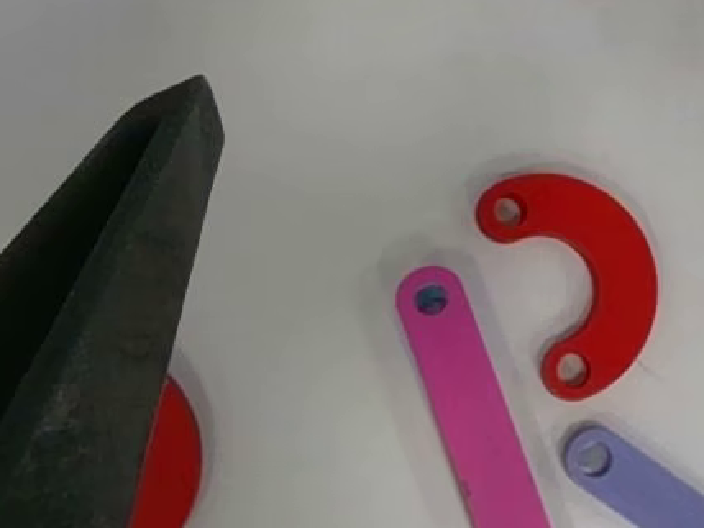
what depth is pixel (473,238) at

I'd say 317mm.

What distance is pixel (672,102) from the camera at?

Looks like 318mm.

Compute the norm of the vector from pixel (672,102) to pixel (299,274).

Somewhere around 125mm.

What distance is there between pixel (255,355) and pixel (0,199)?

approx 84mm

